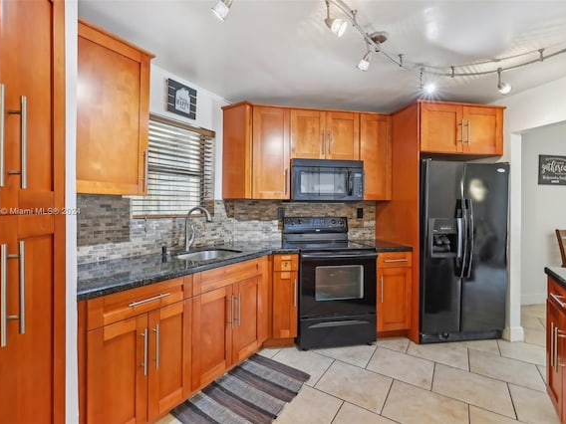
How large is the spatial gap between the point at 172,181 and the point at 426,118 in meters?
2.34

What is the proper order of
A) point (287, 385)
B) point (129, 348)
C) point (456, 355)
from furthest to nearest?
point (456, 355) → point (287, 385) → point (129, 348)

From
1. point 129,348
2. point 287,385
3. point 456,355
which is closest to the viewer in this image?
point 129,348

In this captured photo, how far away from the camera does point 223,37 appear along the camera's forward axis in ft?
6.16

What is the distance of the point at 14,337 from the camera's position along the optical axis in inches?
35.6

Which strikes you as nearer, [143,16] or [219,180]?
[143,16]

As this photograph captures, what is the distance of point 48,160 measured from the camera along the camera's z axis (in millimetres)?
1022

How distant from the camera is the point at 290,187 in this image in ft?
9.45

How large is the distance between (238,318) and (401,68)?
2.24 meters

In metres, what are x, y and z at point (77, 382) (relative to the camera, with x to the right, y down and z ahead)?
(-0.83, 0.69, 1.18)

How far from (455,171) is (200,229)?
236cm

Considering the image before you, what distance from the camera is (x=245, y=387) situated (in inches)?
82.2

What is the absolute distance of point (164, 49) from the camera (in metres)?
2.02

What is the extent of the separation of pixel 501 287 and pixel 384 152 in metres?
1.67

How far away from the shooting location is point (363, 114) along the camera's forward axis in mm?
3043

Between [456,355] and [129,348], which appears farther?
[456,355]

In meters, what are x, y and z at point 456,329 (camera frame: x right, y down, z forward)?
(1.58, 1.08, 2.79)

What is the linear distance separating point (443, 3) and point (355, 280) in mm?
2076

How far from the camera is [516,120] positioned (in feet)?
9.26

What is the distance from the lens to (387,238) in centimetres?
323

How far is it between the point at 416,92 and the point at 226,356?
108 inches

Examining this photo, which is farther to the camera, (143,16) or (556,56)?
(556,56)

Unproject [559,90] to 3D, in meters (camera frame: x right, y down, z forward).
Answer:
(2.23, -0.99, 2.50)
